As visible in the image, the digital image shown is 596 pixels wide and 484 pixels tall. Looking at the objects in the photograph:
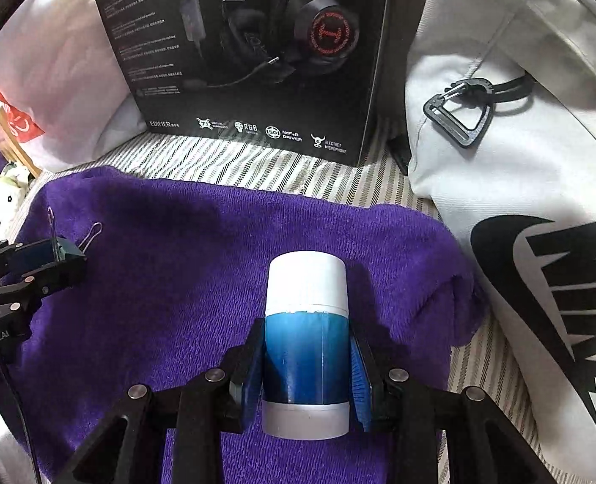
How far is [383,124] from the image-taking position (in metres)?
0.20

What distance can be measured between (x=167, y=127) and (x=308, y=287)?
21.2cm

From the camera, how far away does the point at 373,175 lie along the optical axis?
181 millimetres

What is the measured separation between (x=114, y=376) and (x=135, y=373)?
1.8 centimetres

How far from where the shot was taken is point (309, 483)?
0.277 feet

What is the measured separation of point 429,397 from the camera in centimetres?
5.9

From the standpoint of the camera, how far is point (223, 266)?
141mm

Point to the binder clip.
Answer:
[69,247]

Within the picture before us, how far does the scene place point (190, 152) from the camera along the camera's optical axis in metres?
0.20

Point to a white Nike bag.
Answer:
(534, 226)

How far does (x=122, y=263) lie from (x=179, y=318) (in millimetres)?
63

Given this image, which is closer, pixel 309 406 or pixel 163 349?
pixel 309 406

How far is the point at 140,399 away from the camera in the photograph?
58mm

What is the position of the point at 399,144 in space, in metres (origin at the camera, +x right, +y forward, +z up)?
(0.081, 0.189, 0.080)

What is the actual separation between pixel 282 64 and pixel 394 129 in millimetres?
119

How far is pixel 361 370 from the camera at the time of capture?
7.9cm

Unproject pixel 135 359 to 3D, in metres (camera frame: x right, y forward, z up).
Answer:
(-0.094, 0.117, -0.065)

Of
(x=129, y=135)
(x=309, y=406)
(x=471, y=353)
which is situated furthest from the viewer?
(x=129, y=135)

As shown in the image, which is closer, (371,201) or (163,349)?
(163,349)
